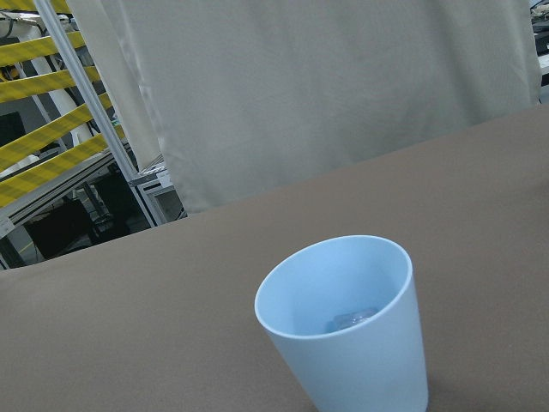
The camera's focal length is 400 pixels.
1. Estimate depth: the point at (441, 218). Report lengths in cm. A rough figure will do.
About 36 cm.
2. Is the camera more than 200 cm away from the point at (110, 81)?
No.
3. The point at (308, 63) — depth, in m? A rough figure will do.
Looks like 1.07 m.
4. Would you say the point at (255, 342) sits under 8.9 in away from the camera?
No.
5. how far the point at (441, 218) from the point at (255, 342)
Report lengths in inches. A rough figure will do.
I get 8 in.
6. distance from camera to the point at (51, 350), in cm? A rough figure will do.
It's about 40 cm away.
